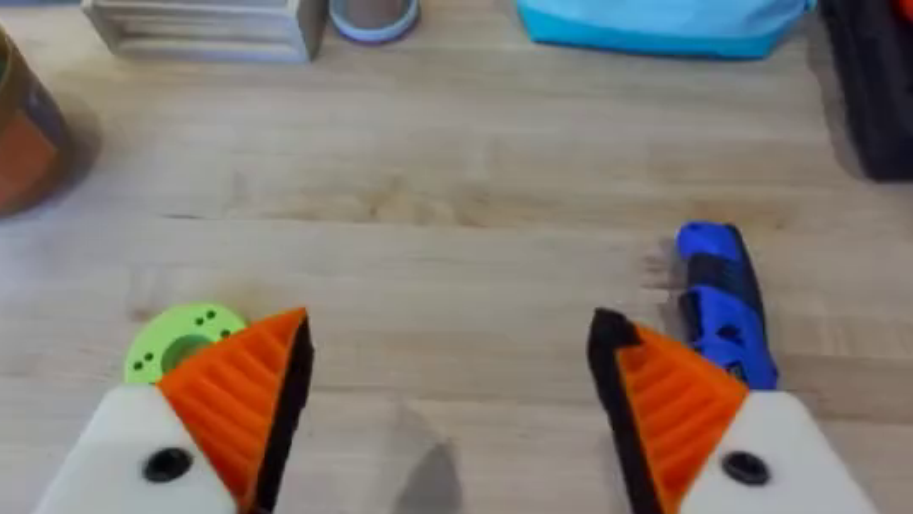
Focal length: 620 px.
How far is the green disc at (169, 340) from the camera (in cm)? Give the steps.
Physical size: about 7.5 cm
Edge pixels: (125, 368), (222, 308)
Apparent size = sqrt((222 - 125)^2 + (368 - 308)^2) = 114 px
Distance from the camera = focal length * physical size / apparent size = 620 * 7.5 / 114 = 40.8 cm
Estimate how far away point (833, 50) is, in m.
0.537
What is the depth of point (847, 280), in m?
0.453
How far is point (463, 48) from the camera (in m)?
0.556
